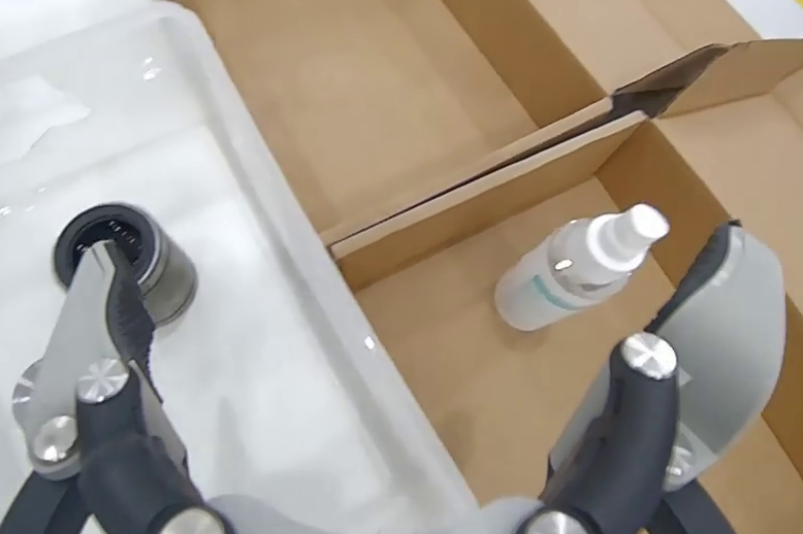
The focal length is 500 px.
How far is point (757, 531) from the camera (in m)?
0.269
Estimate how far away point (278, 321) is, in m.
0.293
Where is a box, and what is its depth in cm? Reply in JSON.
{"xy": [452, 35], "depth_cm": 38.6}
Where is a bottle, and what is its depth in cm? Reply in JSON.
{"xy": [585, 262], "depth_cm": 21.0}
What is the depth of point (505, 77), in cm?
37.1
